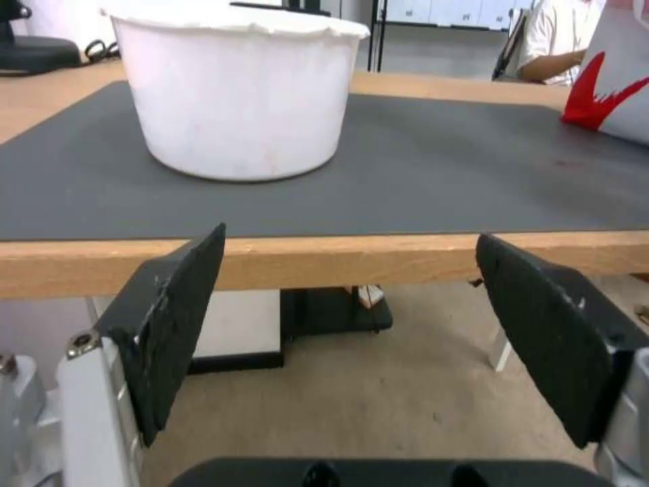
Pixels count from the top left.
Report the point-to-point distance between the spot at pixel (82, 387) and the spot at pixel (614, 119). (in millimetres) Format: JSON
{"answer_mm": 665}
does the spot at pixel (82, 387) sit further than 40 mm away from the lens
Format: JSON
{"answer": true}
camera to the spot at pixel (149, 222) distance pls
(in millimetres) Format: JSON
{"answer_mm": 241}
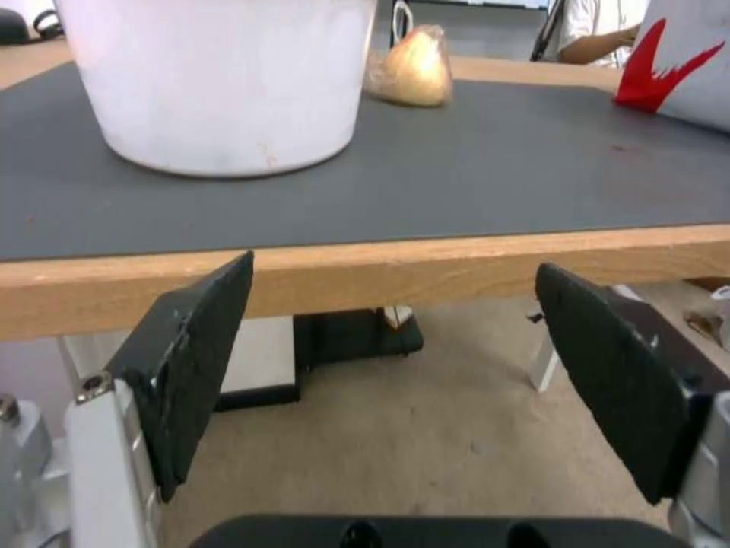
Report the point-to-point distance between the spot at pixel (341, 180) and the spot at pixel (398, 447). (in millimetres) Format: JSON
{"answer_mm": 875}
does the spot at pixel (280, 451) sit further than 500 mm away from the lens
Format: JSON
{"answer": true}
camera to the spot at pixel (97, 263) distance pls
(in millimetres) Format: JSON
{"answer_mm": 188}
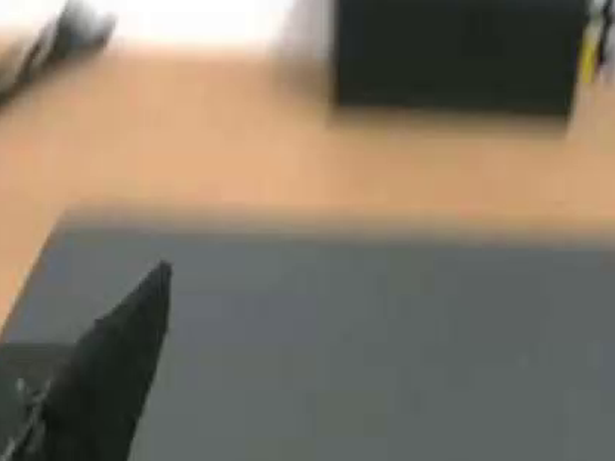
Report the point-to-point distance between the spot at pixel (73, 105) and the spot at pixel (31, 108). (in millimetres) Format: JSON
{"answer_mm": 30}
does the spot at pixel (31, 108) sit further than 310 mm away from the lens
Format: JSON
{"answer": true}
camera to the spot at pixel (39, 76) distance pls
(in millimetres) Format: JSON
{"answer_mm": 632}
